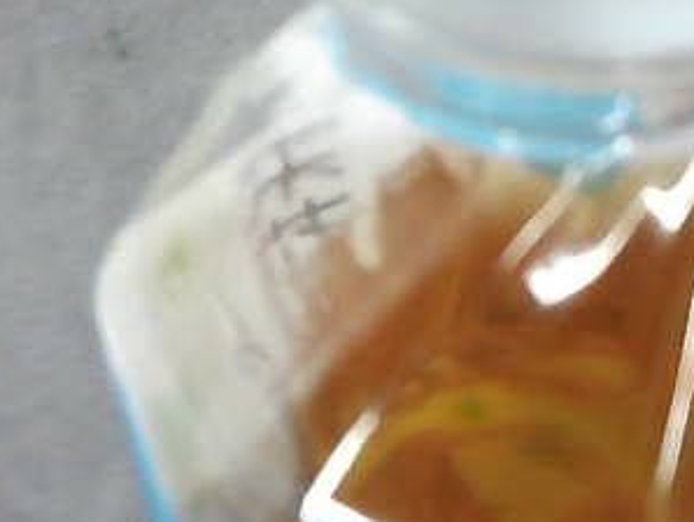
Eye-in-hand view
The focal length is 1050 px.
Input: Which object has the greater depth, point <57, 12> or point <438, 215>?
Output: Point <57, 12>.
Input: Which object has the greater depth, point <59, 26> or point <397, 222>?
Output: Point <59, 26>.
Input: Which object has the greater depth, point <85, 161> or point <369, 80>?
Output: Point <85, 161>.
Input: Tell me how far into the scene point <1, 152> sits, measured from the camera. Report lengths in millimetres.
Output: Approximately 448 mm.
Input: Give me the direct distance from point <57, 12> to point <1, 152>. Report lengths in millimetres.
Output: Approximately 60 mm.
Input: If you stretched a string from point <397, 222> straight to point <438, 215>, how long would it be? Report lengths in millimetres.
Output: Approximately 12 mm.
